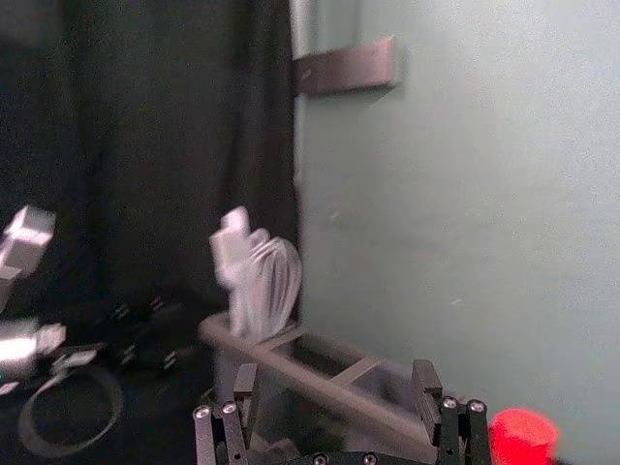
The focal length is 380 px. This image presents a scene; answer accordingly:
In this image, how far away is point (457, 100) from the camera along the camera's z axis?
71.8 cm

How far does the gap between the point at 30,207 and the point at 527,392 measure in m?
0.977

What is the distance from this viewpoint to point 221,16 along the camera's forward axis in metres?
0.819

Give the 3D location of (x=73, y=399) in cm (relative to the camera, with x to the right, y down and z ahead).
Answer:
(-29.9, 21.1, 47.9)

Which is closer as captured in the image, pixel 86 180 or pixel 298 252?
pixel 86 180

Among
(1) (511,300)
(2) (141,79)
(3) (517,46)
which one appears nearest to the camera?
(3) (517,46)

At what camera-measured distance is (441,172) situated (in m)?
0.758

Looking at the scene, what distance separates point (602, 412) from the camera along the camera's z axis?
2.072 feet

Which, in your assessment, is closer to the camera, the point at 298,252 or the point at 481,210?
the point at 481,210

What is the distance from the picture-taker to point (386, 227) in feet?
2.806

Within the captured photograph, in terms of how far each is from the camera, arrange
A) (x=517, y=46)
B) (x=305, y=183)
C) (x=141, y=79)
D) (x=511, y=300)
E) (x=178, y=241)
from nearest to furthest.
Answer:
1. (x=517, y=46)
2. (x=511, y=300)
3. (x=141, y=79)
4. (x=178, y=241)
5. (x=305, y=183)

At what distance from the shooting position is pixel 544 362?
0.678m

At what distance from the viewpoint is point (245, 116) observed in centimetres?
89.6

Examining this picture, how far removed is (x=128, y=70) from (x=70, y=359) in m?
0.590

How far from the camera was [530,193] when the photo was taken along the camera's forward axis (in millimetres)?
660

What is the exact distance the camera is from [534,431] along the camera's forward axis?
0.686 feet

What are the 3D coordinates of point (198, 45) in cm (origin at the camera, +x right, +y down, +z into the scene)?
(-23.7, -40.2, 80.8)

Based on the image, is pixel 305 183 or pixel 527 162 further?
pixel 305 183

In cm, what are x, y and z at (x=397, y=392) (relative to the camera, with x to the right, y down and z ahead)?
(6.6, 11.8, 28.2)

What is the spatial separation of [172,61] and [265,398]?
2.366ft

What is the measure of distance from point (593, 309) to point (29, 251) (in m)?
0.771

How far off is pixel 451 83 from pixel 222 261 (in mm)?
605

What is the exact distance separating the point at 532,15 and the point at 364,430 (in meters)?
0.698
